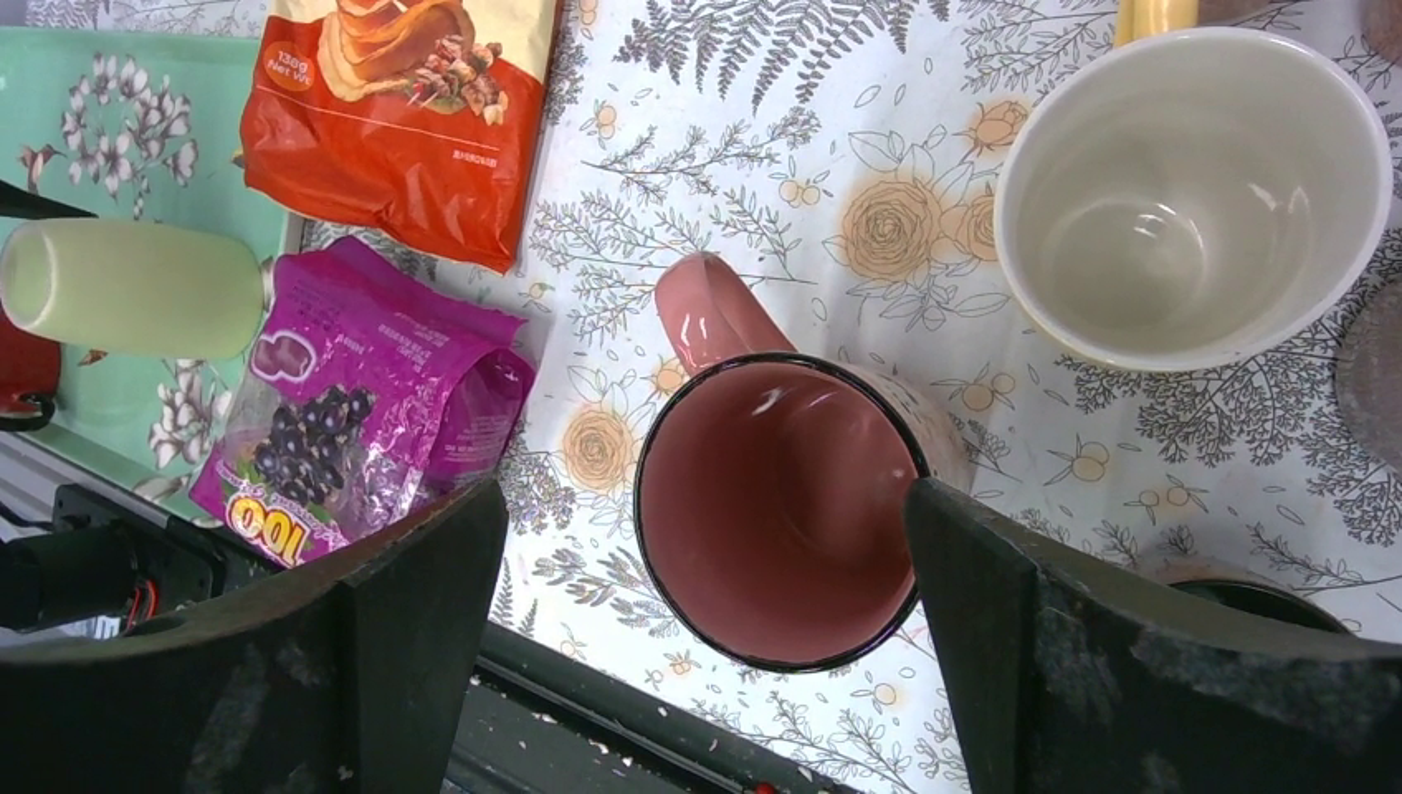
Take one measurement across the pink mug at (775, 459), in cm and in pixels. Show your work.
Real size ≈ 8.5 cm
Endpoints: (675, 609), (840, 364)
Apparent size = sqrt((840 - 675)^2 + (609 - 364)^2) = 295 px
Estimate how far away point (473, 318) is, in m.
0.35
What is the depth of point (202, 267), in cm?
42.0
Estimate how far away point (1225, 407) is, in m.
0.25
